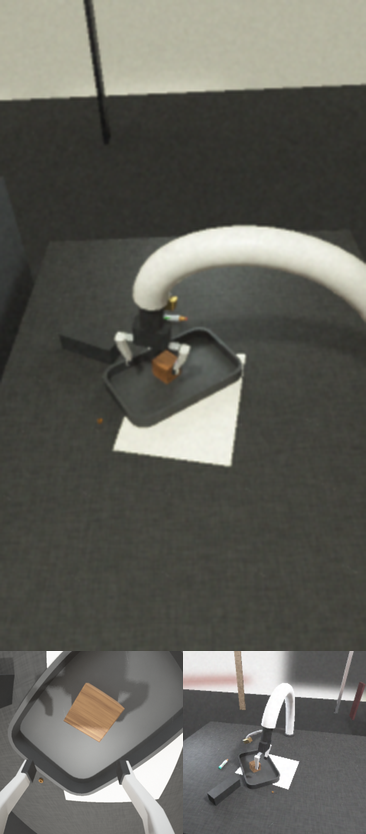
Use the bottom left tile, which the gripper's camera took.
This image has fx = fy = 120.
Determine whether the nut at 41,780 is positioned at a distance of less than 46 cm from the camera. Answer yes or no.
Yes.
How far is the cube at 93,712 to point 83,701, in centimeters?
About 1.7 cm.
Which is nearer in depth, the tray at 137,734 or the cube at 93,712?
The cube.
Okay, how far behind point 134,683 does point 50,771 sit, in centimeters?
About 6.0 cm.
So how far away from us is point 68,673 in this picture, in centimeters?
About 14.8 cm.
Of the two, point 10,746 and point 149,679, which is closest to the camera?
Point 149,679.
